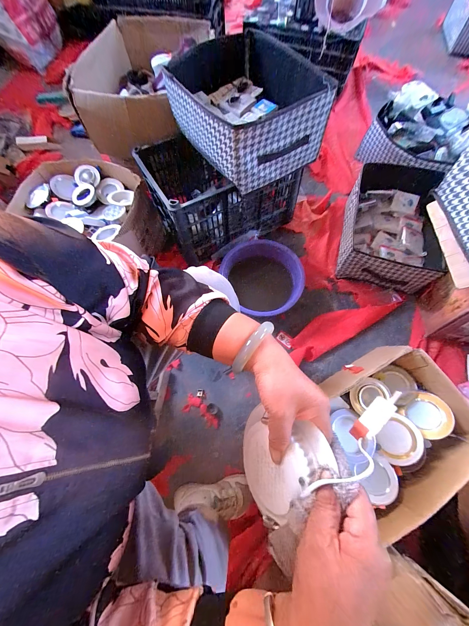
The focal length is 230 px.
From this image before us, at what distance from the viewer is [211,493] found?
60.1 cm

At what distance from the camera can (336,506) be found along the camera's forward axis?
0.643 ft

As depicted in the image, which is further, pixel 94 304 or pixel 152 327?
pixel 152 327

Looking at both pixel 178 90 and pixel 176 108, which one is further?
pixel 176 108

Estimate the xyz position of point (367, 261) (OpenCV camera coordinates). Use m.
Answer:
(0.440, -0.169, 0.759)

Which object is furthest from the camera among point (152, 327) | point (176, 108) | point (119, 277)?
point (176, 108)

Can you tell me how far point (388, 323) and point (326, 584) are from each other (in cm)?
85.1

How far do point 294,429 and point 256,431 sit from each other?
0.051m

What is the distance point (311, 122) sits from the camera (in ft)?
1.898

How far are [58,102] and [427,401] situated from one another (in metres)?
2.289

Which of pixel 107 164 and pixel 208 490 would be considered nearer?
pixel 208 490

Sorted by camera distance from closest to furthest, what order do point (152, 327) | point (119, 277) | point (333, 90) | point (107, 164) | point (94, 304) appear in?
point (94, 304) → point (119, 277) → point (152, 327) → point (333, 90) → point (107, 164)

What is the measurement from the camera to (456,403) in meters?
0.465

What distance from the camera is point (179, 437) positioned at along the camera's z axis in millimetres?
732

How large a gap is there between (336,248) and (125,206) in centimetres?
81.8

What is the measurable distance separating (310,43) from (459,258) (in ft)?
4.637

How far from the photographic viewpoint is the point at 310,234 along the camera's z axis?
3.272 ft

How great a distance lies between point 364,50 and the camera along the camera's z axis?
149.2 centimetres

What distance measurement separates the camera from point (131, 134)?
861 mm

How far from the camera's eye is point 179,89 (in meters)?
0.631

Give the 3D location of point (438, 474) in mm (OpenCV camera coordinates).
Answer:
(395, 312, 443)

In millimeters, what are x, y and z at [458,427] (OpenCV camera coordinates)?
(466, 239, 477)

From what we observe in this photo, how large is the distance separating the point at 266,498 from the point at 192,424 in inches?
21.32
